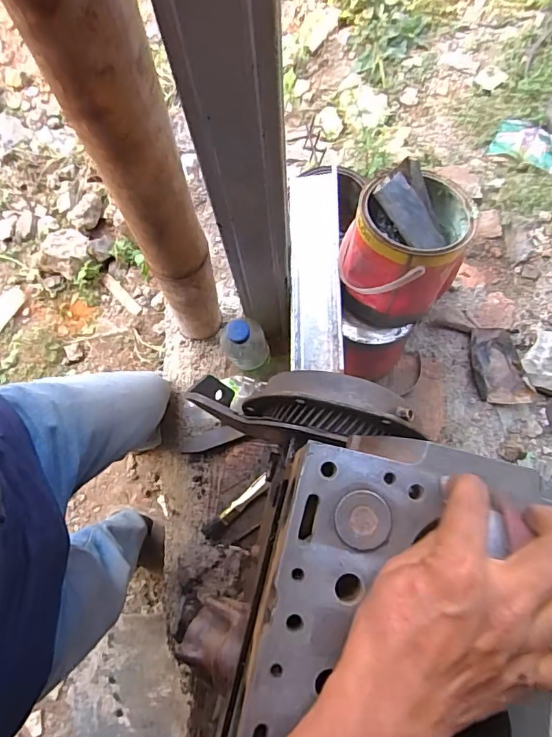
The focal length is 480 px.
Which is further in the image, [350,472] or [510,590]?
[350,472]

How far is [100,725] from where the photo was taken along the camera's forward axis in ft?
3.77

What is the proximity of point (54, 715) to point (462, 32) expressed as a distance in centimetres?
203.7

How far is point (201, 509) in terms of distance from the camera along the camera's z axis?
0.85 m

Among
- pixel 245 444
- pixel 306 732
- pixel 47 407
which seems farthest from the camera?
pixel 245 444

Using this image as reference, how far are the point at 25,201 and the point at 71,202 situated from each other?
6.60 inches

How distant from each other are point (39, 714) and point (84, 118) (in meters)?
1.46

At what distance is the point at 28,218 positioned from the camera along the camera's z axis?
58.82 inches

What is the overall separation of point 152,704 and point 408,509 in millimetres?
1156

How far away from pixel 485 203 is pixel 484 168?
11.1 centimetres

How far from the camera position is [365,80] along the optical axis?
1.23 m

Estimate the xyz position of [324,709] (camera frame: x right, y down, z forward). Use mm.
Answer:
(24, 169, 239)

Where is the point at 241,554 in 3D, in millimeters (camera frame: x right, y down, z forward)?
(-55, 302, 780)

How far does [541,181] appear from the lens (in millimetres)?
1041

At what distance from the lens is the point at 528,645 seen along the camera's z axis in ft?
0.77

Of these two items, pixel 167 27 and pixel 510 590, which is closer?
pixel 510 590

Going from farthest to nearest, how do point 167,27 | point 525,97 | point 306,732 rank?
1. point 525,97
2. point 167,27
3. point 306,732

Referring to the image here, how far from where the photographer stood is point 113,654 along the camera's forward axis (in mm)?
1161

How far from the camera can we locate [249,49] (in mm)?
314

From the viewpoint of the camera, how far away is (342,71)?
4.212 feet

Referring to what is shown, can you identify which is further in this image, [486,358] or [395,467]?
[486,358]

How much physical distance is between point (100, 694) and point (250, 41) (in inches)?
53.56

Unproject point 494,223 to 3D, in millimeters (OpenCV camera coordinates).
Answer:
(452, -301, 995)
